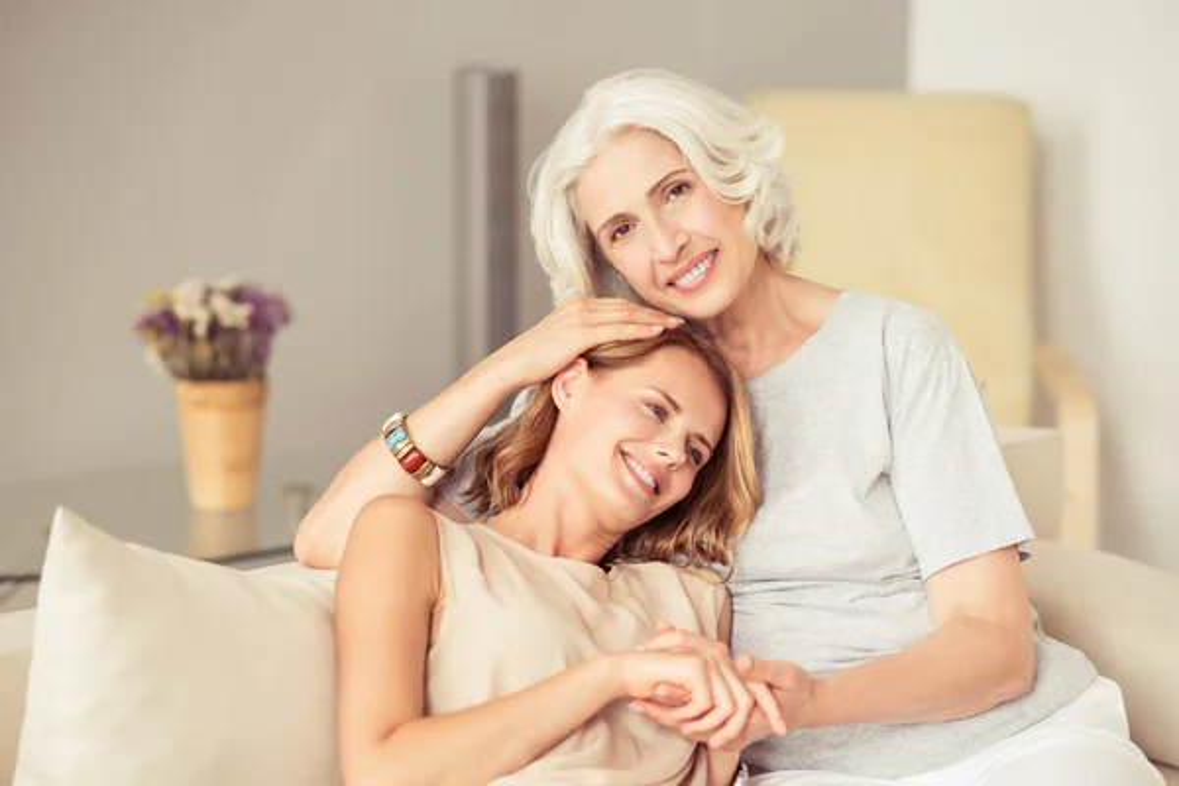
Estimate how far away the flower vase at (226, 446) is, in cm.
321.6
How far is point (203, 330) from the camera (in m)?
3.20
